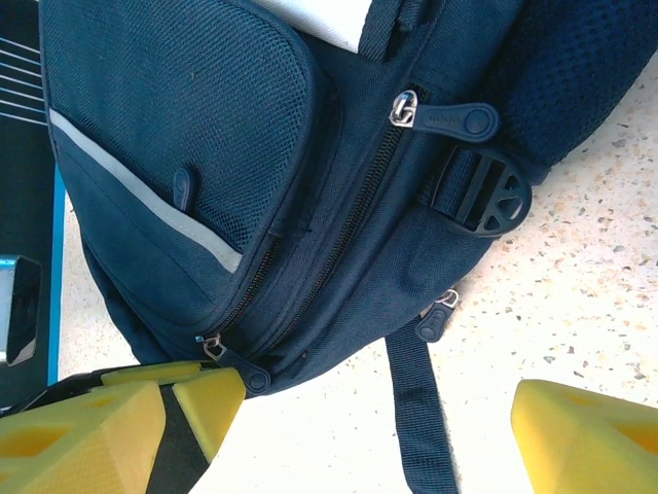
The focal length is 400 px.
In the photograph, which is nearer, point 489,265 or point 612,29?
point 612,29

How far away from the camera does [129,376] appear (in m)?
0.196

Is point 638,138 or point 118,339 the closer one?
point 638,138

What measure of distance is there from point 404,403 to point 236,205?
135mm

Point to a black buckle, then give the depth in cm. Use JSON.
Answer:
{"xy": [483, 192], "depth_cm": 14.3}

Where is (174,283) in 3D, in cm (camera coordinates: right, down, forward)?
(-7.9, 1.6, 20.3)

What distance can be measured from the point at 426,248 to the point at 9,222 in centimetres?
67.0

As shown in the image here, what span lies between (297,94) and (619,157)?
0.133m

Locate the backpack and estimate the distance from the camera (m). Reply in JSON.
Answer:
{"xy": [205, 133], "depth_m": 0.180}

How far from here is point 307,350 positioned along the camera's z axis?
0.653ft

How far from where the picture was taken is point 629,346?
0.158 m

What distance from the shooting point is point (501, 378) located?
7.38 inches

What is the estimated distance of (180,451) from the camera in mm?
156

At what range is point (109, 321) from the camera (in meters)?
0.463

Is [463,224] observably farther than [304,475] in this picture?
No

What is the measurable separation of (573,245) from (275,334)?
0.141 m

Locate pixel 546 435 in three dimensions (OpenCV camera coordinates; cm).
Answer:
(4.3, 3.7, 7.9)

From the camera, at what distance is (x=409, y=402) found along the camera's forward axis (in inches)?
8.37

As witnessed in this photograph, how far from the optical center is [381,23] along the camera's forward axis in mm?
149
